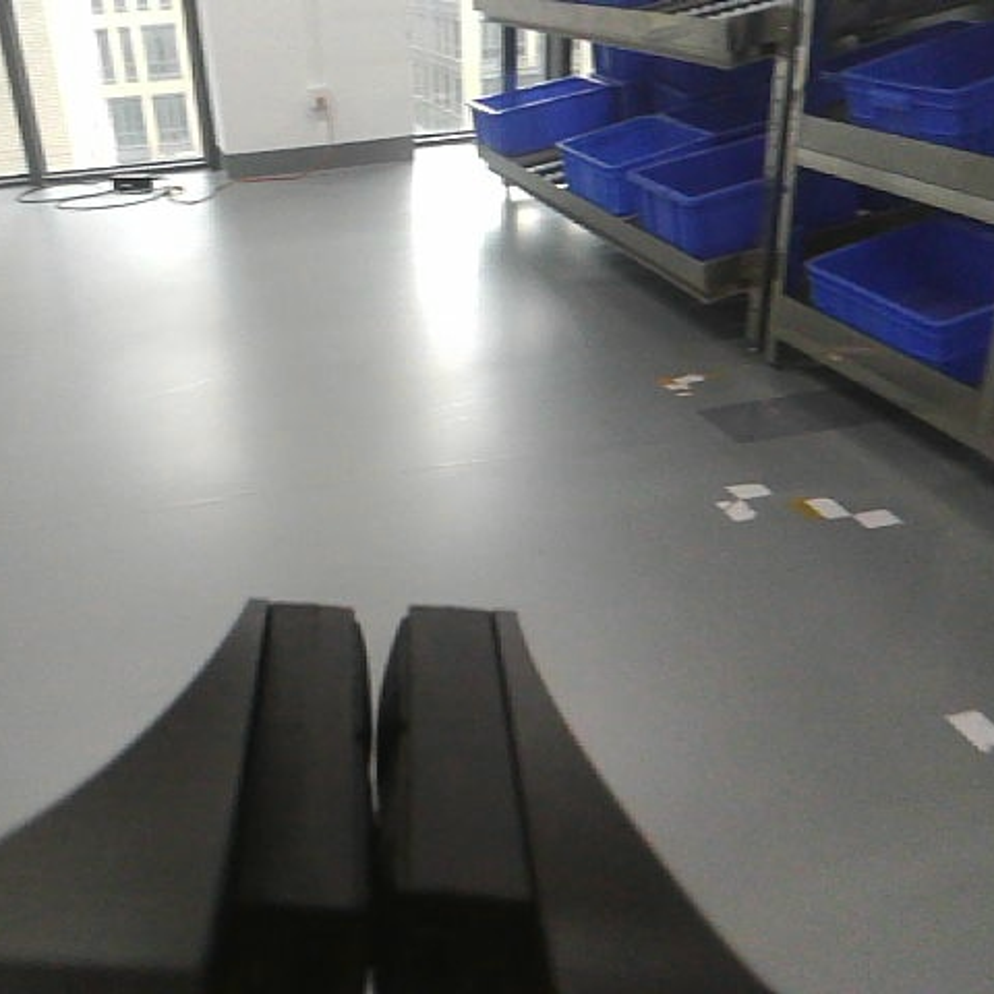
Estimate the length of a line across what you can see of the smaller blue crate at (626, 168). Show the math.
Real span ≈ 42.6 cm
Edge pixels: (571, 187), (706, 141)
Span in the image = √((706 − 571)² + (187 − 141)²) = 143 px
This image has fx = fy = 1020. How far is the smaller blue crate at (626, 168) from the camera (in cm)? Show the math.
Depth = focal length × real span ÷ span in the image = 1020 × 42.6 ÷ 143 = 303.9 cm
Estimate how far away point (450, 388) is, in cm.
244.6
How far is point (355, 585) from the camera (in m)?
1.713
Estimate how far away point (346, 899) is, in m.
0.079
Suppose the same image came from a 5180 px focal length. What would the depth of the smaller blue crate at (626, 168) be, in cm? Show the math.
Depth = focal length × real span ÷ span in the image = 5180 × 42.6 ÷ 143 = 1543.1 cm
